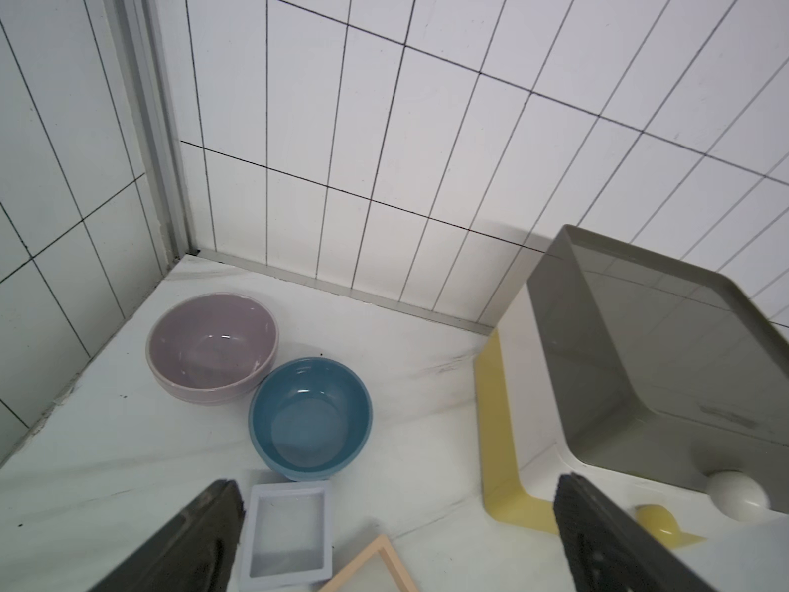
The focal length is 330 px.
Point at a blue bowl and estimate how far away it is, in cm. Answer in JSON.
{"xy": [310, 409], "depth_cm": 36.0}
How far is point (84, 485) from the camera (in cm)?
27.8
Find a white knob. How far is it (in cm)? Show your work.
Position in the image: (738, 497)
Endpoints: (727, 516), (747, 475)
Size in the image = sqrt((747 - 727)^2 + (516 - 475)^2) = 46 px
True size ≈ 2.8 cm
Depth = focal length * true size / size in the image = 330 * 2.8 / 46 = 20.1 cm
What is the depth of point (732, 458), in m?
0.213
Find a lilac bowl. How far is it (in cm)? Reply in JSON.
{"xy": [214, 339], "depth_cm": 38.0}
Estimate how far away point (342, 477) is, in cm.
33.3
